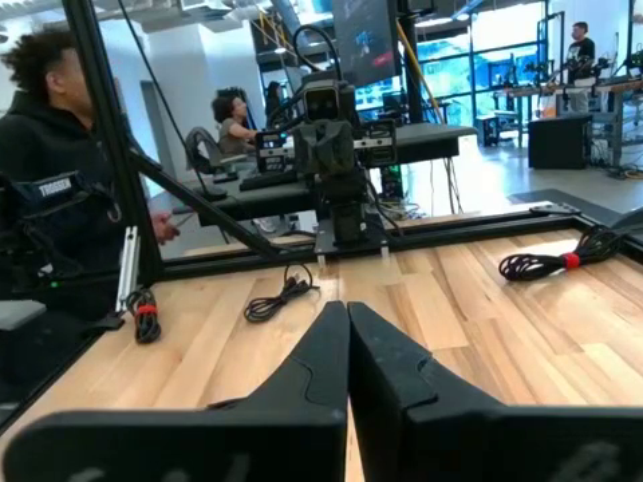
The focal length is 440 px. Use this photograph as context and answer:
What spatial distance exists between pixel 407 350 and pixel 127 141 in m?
0.735

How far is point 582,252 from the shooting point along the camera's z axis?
0.572 metres

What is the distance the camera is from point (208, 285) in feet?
2.311

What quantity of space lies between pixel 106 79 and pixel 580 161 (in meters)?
4.637

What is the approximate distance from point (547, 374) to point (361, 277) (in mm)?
303

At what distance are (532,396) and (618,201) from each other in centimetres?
359.3

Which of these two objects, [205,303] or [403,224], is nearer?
[205,303]

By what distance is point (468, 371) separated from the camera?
398 mm

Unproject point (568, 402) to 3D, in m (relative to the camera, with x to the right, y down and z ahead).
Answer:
(0.194, 0.127, 0.342)

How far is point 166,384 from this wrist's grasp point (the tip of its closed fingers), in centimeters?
40.3

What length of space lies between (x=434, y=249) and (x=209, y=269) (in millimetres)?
385

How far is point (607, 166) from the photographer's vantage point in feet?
13.749

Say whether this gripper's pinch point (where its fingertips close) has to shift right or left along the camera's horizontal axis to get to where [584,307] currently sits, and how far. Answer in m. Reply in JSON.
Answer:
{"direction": "right", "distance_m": 0.278}

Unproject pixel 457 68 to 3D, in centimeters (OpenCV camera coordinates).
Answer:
(147.3, -187.3, 472.9)

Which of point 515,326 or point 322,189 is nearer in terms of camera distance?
point 515,326

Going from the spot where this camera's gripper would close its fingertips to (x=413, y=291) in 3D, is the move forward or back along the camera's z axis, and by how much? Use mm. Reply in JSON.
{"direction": "forward", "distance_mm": 467}

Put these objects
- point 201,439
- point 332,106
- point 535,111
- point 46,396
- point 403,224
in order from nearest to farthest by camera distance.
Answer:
point 201,439, point 46,396, point 332,106, point 403,224, point 535,111

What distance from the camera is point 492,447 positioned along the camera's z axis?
0.130ft

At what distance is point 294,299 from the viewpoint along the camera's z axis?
604 millimetres

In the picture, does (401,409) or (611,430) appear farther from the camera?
(401,409)

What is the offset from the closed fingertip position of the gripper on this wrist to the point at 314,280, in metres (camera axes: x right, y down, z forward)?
(-0.019, 0.041, 0.551)

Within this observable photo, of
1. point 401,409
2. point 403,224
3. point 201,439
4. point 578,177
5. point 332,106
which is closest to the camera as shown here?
point 201,439

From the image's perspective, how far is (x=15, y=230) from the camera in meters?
0.742

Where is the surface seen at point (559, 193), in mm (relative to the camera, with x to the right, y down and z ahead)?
(1990, -399, 3662)

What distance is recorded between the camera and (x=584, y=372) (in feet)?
1.220

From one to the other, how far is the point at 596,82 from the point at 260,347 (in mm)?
4914

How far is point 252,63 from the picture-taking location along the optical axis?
490.6cm
